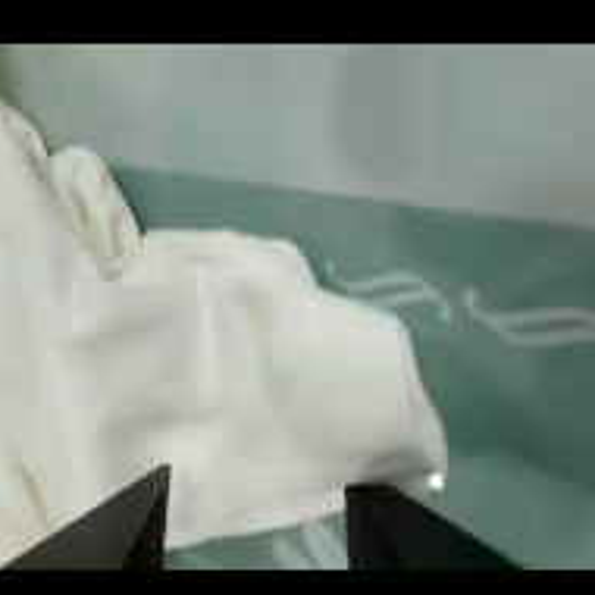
Question: How far back from the lens is pixel [537, 443] in mm?
Answer: 157 millimeters

Question: Work out how far pixel [120, 111] is from the camera's viewpoint. Report lengths in mm.
Answer: 215 millimeters

Question: depth from camera for pixel [499, 374]
Report lengths in mm.
Answer: 157 millimeters

Question: Depth of pixel [270, 139] from the viewer in mm?
Answer: 179 millimeters

Question: Estimate the distance between the camera and pixel [490, 480]. Report lengths in mm.
Answer: 168 millimeters

Question: Guess how far pixel [421, 67] is from the lens. Report lengths in mm.
Answer: 147 millimeters

